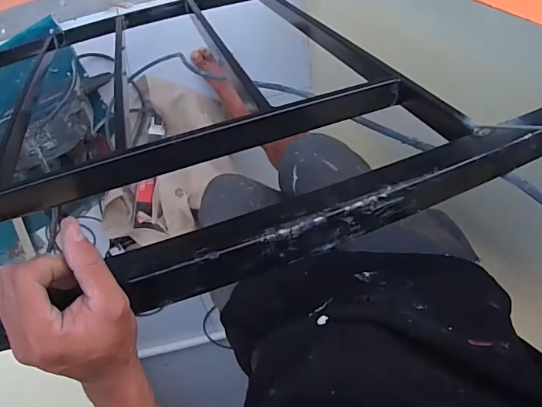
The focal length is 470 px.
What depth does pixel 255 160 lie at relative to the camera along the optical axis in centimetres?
125.1

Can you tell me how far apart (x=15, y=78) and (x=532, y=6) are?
1.130 meters

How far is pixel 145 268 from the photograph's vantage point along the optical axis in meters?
0.324

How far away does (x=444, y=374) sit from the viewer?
0.318 meters

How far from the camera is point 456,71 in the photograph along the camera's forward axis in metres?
0.550

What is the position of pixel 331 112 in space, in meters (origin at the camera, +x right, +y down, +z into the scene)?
(0.063, -0.096, 0.488)

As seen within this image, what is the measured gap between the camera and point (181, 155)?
472 millimetres

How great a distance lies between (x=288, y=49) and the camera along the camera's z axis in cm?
127.3

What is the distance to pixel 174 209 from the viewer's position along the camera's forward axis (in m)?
1.181

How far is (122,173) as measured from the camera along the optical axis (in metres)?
0.500

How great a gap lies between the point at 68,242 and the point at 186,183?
945 mm

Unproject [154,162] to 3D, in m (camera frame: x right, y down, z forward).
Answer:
(-0.123, -0.038, 0.484)

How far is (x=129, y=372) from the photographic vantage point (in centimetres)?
30.9

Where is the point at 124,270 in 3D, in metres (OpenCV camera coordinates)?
(-0.106, 0.050, 0.323)
